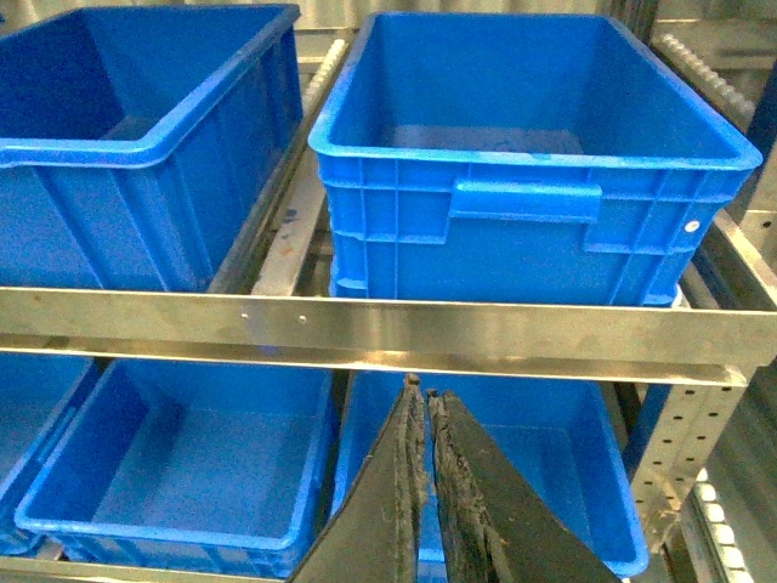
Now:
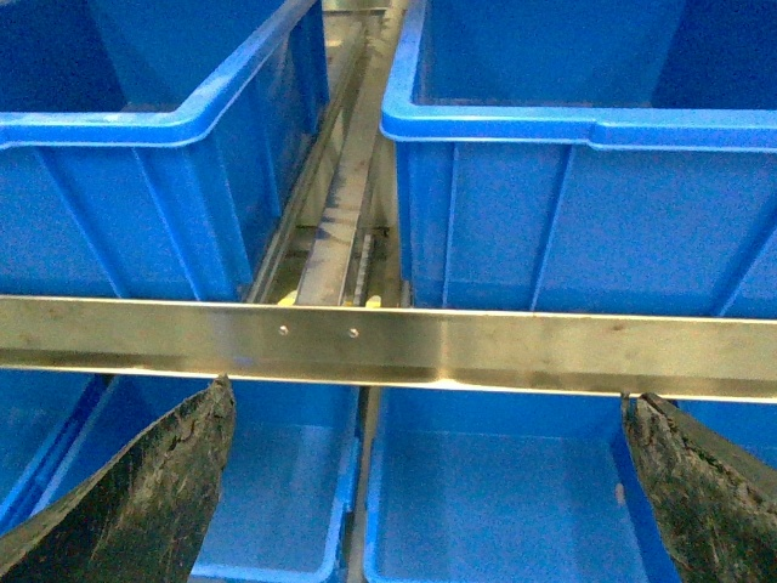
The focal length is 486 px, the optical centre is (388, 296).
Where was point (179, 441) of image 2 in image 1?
on the gripper
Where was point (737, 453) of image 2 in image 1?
on the gripper
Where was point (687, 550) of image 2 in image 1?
on the gripper
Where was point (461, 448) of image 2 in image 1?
hidden
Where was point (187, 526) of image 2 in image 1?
on the gripper
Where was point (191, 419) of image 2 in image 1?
on the gripper
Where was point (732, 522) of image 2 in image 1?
on the gripper
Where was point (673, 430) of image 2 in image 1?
on the gripper
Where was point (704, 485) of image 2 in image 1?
on the gripper
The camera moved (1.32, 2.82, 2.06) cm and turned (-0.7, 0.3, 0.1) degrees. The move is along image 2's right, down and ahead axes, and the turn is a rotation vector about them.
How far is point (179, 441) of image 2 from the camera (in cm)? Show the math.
In image 1: it moves with the camera, so can't triangulate
Estimated depth ~ 8.0 cm
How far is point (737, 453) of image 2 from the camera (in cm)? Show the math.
In image 1: it moves with the camera, so can't triangulate
Estimated depth ~ 7.8 cm
